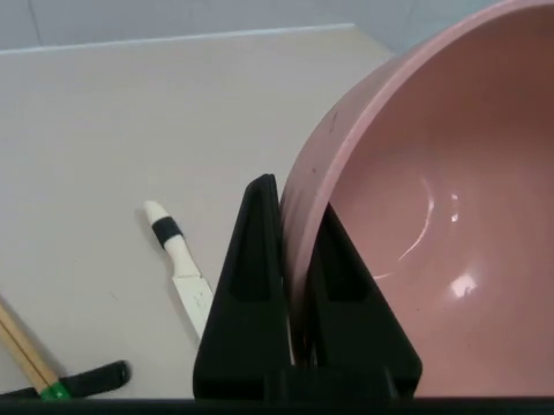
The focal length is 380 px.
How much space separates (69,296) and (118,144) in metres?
0.213

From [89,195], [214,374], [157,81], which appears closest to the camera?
[214,374]

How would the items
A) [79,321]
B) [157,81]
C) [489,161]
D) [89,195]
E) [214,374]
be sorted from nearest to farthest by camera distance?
[214,374]
[489,161]
[79,321]
[89,195]
[157,81]

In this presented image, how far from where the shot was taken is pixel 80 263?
1.110 ft

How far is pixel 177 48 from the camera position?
65.6 cm

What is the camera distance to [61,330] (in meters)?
0.294

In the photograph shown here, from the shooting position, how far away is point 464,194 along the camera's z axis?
0.533 ft

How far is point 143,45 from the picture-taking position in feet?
2.104

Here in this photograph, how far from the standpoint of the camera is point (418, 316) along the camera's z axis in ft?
0.532

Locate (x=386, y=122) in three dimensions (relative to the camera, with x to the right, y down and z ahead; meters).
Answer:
(0.038, -0.030, 0.136)

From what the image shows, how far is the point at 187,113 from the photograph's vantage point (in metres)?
0.531

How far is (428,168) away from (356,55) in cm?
68.3

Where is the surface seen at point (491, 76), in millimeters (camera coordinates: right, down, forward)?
(69, -42, 125)

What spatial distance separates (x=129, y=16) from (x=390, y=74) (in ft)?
2.104

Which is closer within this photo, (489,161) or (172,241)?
(489,161)

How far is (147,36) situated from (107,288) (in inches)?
19.12

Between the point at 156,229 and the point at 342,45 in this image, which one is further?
the point at 342,45

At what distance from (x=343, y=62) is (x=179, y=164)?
43.4cm

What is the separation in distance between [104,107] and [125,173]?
0.139m

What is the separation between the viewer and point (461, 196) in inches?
6.42

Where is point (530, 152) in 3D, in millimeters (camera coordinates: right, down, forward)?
(97, -21, 150)

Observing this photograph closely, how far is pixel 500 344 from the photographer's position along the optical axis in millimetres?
157
